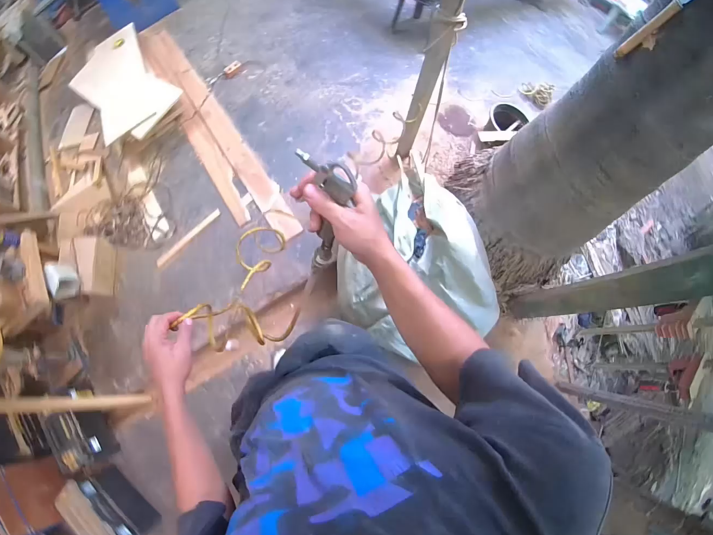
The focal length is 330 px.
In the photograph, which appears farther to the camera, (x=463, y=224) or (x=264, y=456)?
(x=463, y=224)

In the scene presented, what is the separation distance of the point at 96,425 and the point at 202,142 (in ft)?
5.858

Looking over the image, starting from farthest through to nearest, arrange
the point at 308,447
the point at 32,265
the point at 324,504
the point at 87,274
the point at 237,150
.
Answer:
1. the point at 237,150
2. the point at 87,274
3. the point at 32,265
4. the point at 308,447
5. the point at 324,504

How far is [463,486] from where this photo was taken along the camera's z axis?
18.7cm

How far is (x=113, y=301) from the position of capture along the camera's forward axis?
4.821ft

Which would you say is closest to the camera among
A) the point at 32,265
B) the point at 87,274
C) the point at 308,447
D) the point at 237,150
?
the point at 308,447

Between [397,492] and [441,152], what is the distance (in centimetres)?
178.1

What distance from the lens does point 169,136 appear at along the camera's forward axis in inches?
66.87

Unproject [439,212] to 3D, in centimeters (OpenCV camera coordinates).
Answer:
(29.8, -19.6, 116.5)

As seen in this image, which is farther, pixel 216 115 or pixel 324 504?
pixel 216 115

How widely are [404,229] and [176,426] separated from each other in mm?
860

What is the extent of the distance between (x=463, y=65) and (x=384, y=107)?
78.4cm

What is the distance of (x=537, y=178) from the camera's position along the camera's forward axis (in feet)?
3.059

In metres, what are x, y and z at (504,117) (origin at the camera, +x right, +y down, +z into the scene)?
(0.847, -0.842, 1.614)

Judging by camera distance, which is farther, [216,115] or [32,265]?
[216,115]

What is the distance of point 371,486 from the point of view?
218 mm

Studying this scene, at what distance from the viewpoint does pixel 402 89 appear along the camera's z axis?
71.96 inches

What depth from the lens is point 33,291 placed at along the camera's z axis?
1.025m

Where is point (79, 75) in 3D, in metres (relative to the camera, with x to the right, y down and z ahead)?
(-2.257, -1.689, 1.714)

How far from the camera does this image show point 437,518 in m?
0.169

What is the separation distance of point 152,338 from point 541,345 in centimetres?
175.0

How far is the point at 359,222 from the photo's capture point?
0.367 metres

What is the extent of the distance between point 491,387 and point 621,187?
33.63 inches
